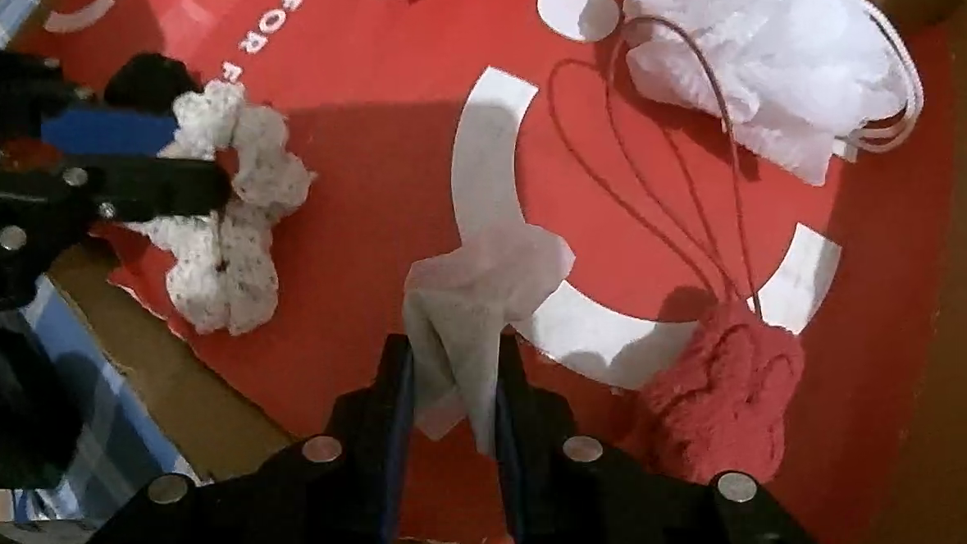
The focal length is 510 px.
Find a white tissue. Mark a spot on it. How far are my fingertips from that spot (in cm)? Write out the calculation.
Where the fingertips would meet: at (451, 362), depth ~ 12.9 cm
White tissue: at (462, 296), depth ~ 11.7 cm
Ahead = object depth - fingertip depth = 11.7 - 12.9 = -1.2 cm
Right of the fingertips ~ 0.2 cm
Down from the fingertips ~ -1.9 cm
Distance = sqrt(ahead**2 + right**2 + down**2) = sqrt((-1.2)**2 + 0.2**2 + (-1.9)**2) = 2.3 cm
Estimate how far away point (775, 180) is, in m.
0.144
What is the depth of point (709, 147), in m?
0.151
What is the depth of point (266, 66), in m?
0.194
